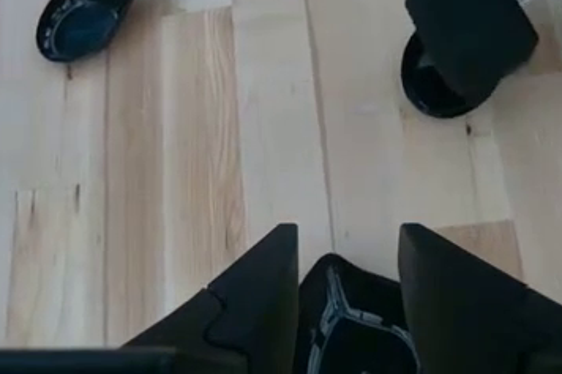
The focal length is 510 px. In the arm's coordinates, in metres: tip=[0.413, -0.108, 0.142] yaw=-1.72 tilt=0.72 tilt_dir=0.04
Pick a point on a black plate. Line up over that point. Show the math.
Black plate: pixel (348, 344)
Spot straight below the gripper: (377, 303)
Gap right in the picture ≈ -0.015 m
Gap up in the picture ≈ -0.017 m
Picture right, in the arm's axes = (cos(yaw), sin(yaw)) = (cos(-1.72), sin(-1.72)) = (-0.149, -0.989)
Picture up, in the arm's axes = (-sin(yaw), cos(yaw)) = (0.989, -0.149)
Move = gap right · picture right + gap up · picture up = -0.015 · (-0.149, -0.989) + (-0.017) · (0.989, -0.149) = (-0.015, 0.017) m
Goal = tip + move = (0.413, -0.108) + (-0.015, 0.017) = (0.398, -0.091) m
Distance to move = √((-0.015)² + 0.017²) = 0.023 m
Lined up before the move (within 0.02 m)? 0.023 ≥ 0.02, so no
